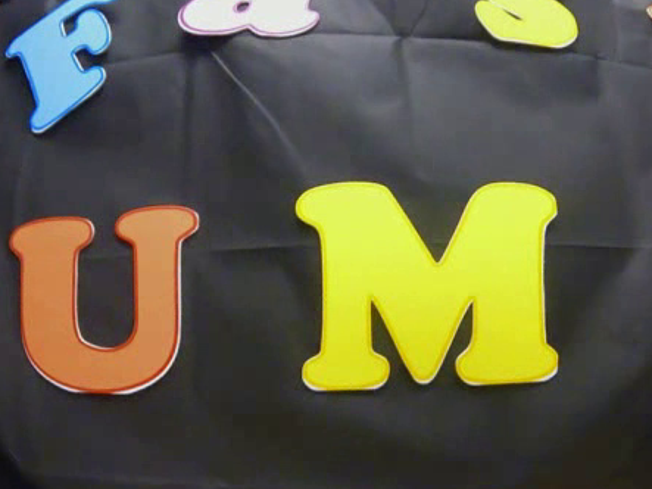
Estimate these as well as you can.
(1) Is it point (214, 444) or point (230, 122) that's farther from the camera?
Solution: Point (230, 122).
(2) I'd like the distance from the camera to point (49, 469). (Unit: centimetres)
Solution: Approx. 52.5 centimetres.
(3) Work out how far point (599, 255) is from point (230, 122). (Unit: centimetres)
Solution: Approx. 51.7 centimetres.
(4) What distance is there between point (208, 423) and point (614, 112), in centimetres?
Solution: Approx. 75.1 centimetres.
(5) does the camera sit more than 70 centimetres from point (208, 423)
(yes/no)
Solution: No.
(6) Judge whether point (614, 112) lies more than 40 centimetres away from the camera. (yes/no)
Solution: Yes.
